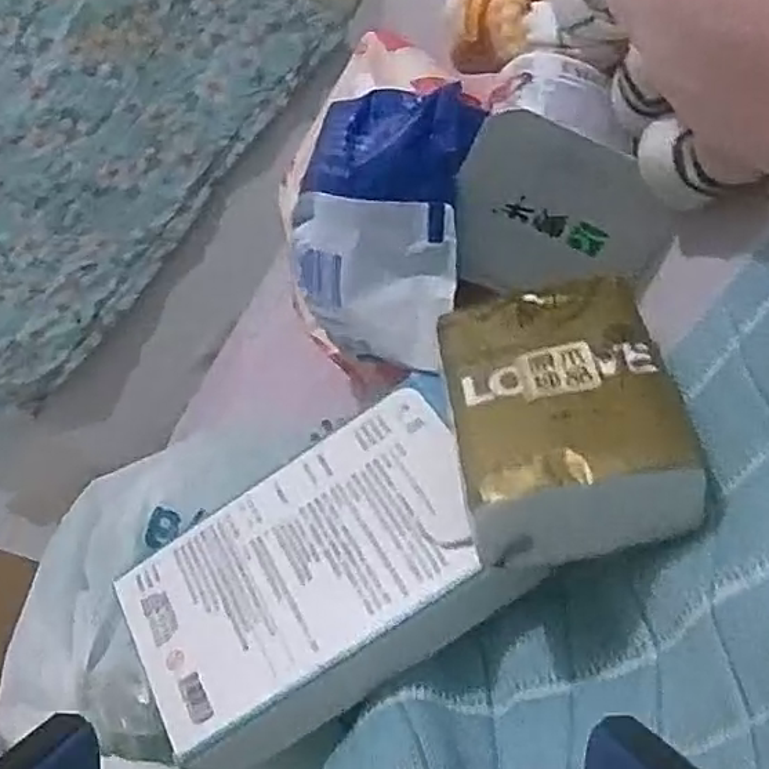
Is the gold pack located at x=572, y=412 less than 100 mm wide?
yes

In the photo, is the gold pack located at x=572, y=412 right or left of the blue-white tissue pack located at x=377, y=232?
right

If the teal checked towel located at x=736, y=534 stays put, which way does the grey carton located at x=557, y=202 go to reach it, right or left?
right

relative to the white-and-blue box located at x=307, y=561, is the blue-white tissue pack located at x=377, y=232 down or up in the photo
up

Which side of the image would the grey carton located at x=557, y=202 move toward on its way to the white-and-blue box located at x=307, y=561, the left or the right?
left

